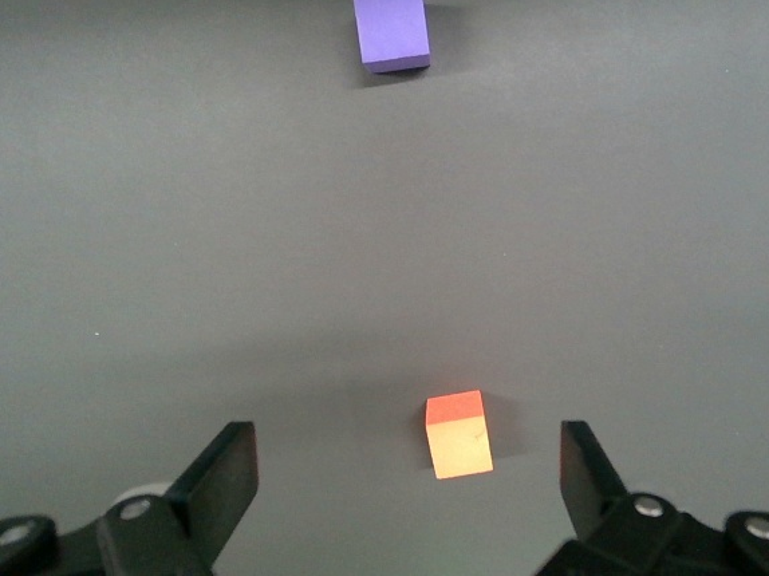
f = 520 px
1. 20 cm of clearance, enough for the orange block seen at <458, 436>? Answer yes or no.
yes
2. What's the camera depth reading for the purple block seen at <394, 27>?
about 46.2 cm
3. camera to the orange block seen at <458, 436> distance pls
about 53.3 cm
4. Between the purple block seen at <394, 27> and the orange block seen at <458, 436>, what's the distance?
about 40.1 cm
